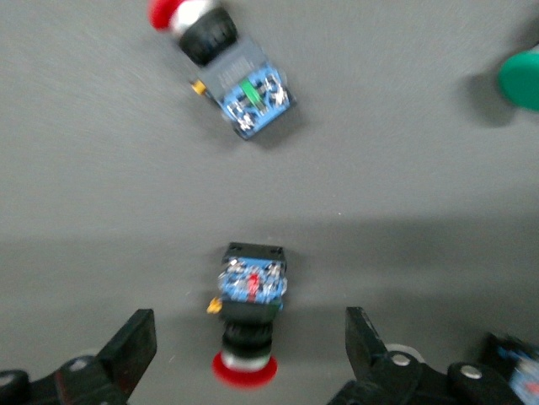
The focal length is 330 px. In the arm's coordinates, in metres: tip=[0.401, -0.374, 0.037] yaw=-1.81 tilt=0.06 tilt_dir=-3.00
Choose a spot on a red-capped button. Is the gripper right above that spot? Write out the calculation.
Red-capped button: pixel (246, 325)
Spot straight below the gripper: (252, 314)
Offset right in the image ≈ -0.003 m
Offset up in the image ≈ -0.007 m
Image right, in the arm's axes = (cos(yaw), sin(yaw)) = (cos(-1.81), sin(-1.81)) = (-0.237, -0.972)
Image up, in the arm's axes = (-sin(yaw), cos(yaw)) = (0.972, -0.237)
Move = offset right * image right + offset up * image up = -0.003 * (-0.237, -0.972) + (-0.007) * (0.972, -0.237) = (-0.006, 0.005) m
Goal = tip + move = (0.401, -0.374) + (-0.006, 0.005) = (0.395, -0.369) m
Distance to move = sqrt((-0.006)^2 + 0.005^2) = 0.008 m
Lined up (within 0.02 m)? 0.008 < 0.02, so yes
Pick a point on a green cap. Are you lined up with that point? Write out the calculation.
Green cap: pixel (522, 76)
Spot straight below the gripper: (252, 314)
Offset right in the image ≈ 0.145 m
Offset up in the image ≈ 0.125 m
Image right, in the arm's axes = (cos(yaw), sin(yaw)) = (cos(-1.81), sin(-1.81)) = (-0.237, -0.972)
Image up, in the arm's axes = (-sin(yaw), cos(yaw)) = (0.972, -0.237)
Move = offset right * image right + offset up * image up = 0.145 * (-0.237, -0.972) + 0.125 * (0.972, -0.237) = (0.087, -0.171) m
Goal = tip + move = (0.401, -0.374) + (0.087, -0.171) = (0.488, -0.545) m
Distance to move = sqrt(0.087^2 + (-0.171)^2) = 0.192 m
Lined up (within 0.02 m)? 0.192 >= 0.02, so no
